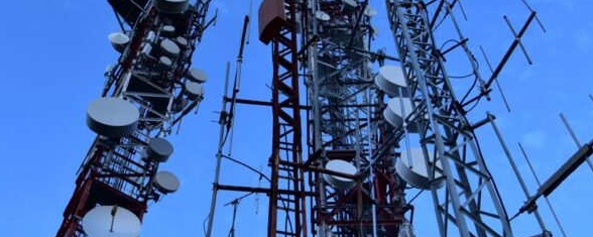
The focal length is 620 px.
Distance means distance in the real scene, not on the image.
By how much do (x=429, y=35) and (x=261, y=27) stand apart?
19.8ft

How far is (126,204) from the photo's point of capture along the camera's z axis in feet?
66.1

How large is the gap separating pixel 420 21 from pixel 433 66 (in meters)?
1.33

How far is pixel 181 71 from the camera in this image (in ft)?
83.8

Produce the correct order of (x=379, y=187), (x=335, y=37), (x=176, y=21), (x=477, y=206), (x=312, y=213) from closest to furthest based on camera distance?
(x=477, y=206) < (x=312, y=213) < (x=379, y=187) < (x=335, y=37) < (x=176, y=21)

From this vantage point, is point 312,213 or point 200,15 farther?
point 200,15

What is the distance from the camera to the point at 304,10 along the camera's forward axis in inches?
712

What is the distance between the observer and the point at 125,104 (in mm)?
19717

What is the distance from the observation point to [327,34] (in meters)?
18.7

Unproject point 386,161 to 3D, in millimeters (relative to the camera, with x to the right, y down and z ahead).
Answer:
(2365, 1145, 16546)

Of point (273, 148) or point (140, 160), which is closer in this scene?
point (273, 148)

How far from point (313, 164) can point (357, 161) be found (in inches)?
82.7

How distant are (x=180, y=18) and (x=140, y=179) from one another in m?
9.01

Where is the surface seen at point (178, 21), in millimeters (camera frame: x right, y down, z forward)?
(-5246, -4303, 27161)

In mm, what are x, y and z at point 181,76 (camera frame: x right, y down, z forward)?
(-4795, -1770, 25444)

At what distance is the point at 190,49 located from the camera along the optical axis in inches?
1041

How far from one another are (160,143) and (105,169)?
255 cm

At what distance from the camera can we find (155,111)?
77.6 ft

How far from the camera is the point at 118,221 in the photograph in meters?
17.8

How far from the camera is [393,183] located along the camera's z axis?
16057 mm

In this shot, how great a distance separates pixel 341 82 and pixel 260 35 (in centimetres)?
345

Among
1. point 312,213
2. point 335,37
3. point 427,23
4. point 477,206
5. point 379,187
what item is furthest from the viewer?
point 335,37

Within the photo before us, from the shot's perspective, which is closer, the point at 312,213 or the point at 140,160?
the point at 312,213
